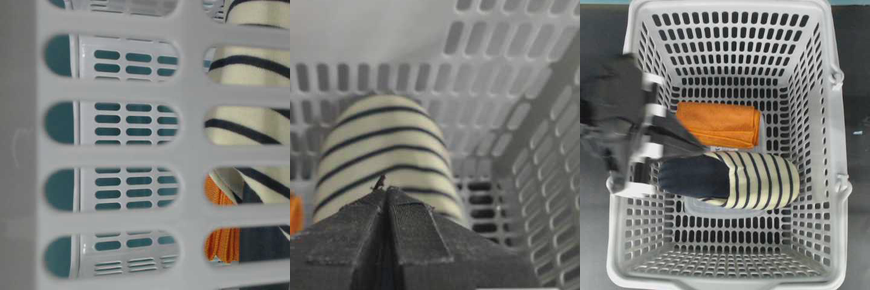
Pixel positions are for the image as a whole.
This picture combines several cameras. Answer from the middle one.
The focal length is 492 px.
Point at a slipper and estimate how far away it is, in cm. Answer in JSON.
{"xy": [384, 146], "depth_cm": 34.6}
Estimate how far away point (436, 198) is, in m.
0.326
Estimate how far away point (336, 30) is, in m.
0.339
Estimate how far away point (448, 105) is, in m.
0.412
